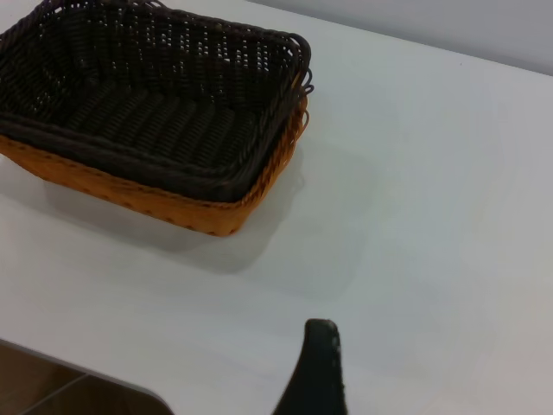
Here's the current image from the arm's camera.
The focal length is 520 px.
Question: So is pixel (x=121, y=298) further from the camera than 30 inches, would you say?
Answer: no

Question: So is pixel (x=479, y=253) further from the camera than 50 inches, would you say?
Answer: no

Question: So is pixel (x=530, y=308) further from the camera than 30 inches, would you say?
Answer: no

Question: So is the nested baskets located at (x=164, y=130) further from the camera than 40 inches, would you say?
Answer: no

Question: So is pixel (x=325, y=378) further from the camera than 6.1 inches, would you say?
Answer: no

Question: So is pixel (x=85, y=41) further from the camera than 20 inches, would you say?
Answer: yes

